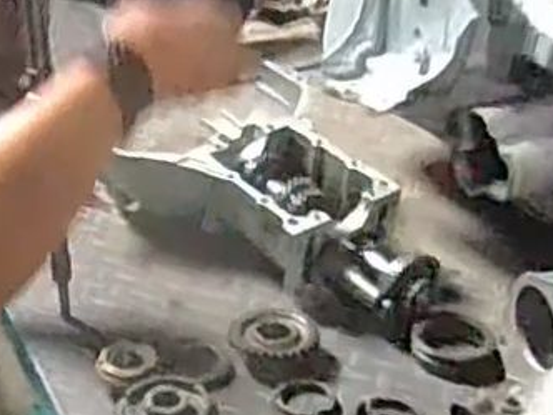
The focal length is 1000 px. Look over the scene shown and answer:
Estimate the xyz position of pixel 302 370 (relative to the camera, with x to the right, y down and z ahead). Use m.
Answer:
(0.021, 0.140, 0.880)

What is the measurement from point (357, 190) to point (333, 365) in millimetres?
206

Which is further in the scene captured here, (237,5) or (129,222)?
(237,5)

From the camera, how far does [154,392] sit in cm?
78.5

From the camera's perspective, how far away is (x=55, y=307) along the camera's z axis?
946 mm

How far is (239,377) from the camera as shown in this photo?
2.874ft

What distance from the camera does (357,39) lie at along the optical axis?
3.623ft

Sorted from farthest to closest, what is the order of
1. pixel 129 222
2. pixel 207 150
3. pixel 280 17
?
1. pixel 280 17
2. pixel 129 222
3. pixel 207 150

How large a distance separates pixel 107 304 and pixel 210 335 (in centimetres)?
11.7

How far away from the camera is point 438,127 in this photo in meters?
1.047

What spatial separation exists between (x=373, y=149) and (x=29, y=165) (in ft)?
3.343

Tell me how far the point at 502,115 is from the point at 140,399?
0.428 m

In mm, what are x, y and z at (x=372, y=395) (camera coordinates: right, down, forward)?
(77, 155, 856)

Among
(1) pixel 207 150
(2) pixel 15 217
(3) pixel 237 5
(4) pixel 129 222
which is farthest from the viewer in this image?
(3) pixel 237 5

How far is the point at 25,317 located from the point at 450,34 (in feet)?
1.604

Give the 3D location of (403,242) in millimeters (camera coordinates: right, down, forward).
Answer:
(135, 37, 1115)

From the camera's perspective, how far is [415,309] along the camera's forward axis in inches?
36.61

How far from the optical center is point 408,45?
3.520 ft

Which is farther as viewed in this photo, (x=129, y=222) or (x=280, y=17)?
(x=280, y=17)

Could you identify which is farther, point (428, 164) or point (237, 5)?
point (237, 5)

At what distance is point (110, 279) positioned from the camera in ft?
3.354

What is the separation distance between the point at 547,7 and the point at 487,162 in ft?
0.501

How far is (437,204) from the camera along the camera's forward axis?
1.182 metres
